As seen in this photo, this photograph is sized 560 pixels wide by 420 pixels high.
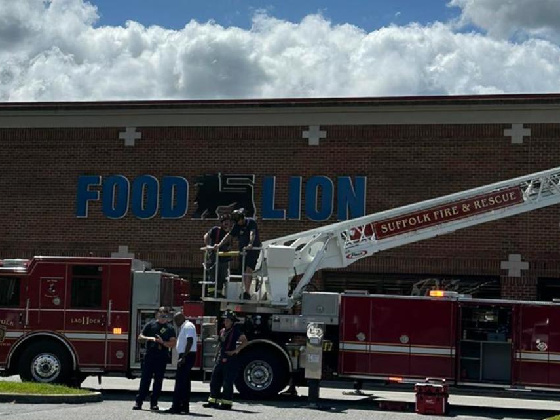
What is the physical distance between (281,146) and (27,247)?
6.86 meters

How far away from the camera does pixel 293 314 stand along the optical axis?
17.3m

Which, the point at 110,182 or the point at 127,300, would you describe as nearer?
the point at 127,300

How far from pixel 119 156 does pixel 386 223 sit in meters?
8.60

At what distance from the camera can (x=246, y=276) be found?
56.5 ft

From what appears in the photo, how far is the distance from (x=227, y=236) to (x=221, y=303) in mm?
1253

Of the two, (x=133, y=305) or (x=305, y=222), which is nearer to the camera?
(x=133, y=305)

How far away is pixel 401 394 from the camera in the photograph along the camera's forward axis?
1985 cm

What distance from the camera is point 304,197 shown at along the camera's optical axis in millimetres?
23187

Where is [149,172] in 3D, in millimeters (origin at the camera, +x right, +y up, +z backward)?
(-3222, 919, -23941)

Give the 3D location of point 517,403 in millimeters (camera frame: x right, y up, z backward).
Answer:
(4433, -3617, -18369)

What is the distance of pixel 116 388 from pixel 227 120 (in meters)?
7.76

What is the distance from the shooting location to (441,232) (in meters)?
18.1

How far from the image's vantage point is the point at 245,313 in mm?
17208

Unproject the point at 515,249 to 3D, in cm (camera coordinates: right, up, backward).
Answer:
(529, -88, -2216)

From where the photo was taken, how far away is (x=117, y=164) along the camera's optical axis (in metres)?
24.1

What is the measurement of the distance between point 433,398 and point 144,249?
1040cm

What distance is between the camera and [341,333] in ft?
55.3

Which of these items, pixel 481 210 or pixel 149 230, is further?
pixel 149 230

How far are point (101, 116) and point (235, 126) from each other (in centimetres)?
346

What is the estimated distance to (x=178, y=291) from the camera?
18.8 meters
